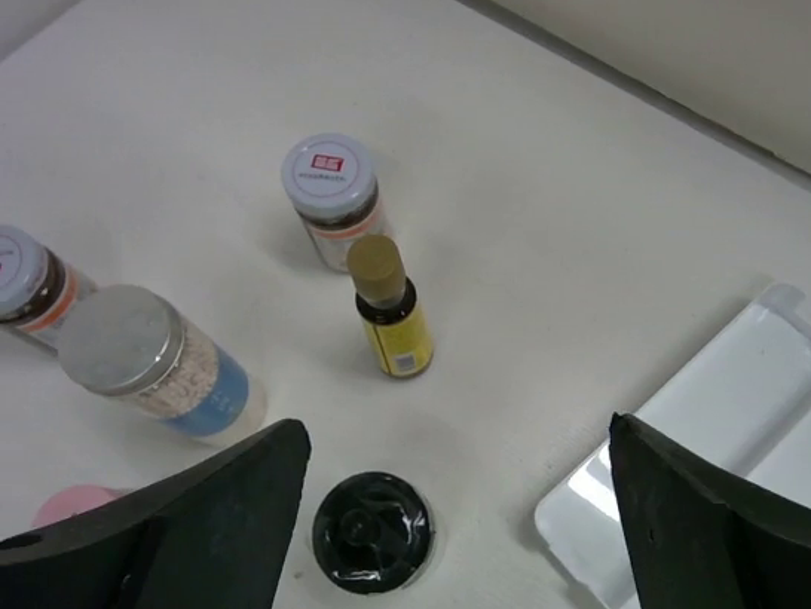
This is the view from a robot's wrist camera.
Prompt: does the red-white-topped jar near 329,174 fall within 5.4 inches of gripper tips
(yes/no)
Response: No.

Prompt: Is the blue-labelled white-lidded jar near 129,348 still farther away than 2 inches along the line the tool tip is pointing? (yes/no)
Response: Yes.

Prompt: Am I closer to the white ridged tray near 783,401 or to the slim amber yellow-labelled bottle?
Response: The slim amber yellow-labelled bottle.

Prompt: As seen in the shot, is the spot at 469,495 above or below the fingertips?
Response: Below.

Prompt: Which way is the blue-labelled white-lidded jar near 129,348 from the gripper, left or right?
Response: Left.

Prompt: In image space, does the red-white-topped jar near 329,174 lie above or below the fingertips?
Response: Above.

